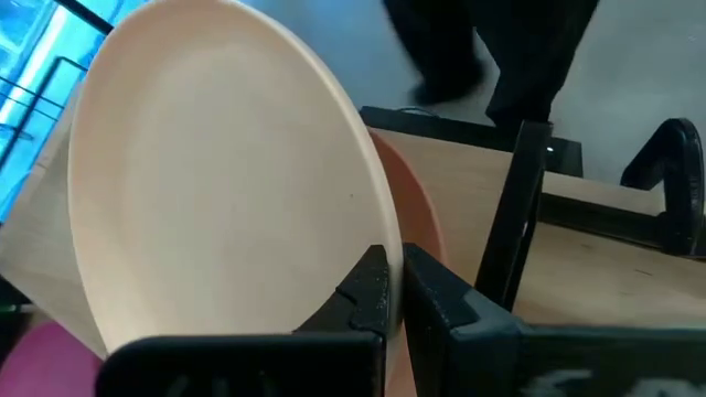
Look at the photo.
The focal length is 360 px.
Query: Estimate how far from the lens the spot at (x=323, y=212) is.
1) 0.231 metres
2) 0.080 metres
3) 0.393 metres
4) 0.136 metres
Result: 4
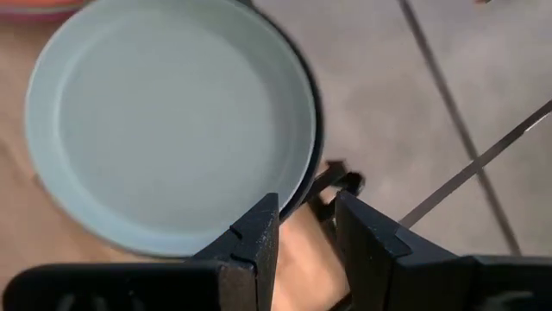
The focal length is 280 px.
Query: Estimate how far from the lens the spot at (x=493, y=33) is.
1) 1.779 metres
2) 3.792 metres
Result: 1
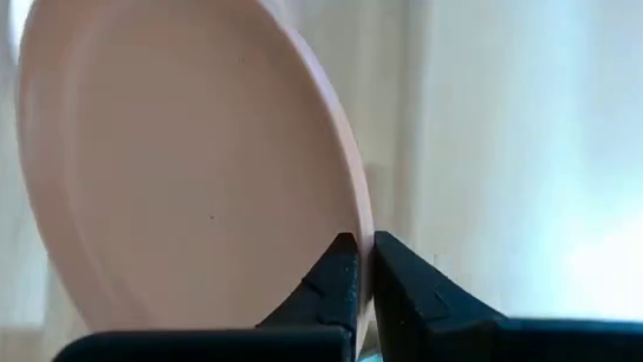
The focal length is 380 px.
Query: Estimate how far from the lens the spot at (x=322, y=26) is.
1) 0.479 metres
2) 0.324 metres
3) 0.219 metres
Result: 2
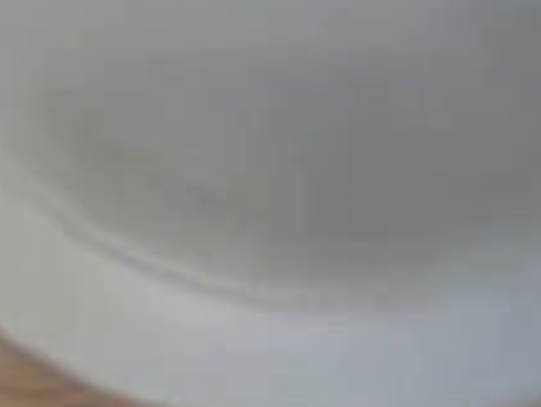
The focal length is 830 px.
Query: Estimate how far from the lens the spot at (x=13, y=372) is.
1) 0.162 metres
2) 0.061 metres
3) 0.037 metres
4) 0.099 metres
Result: 1
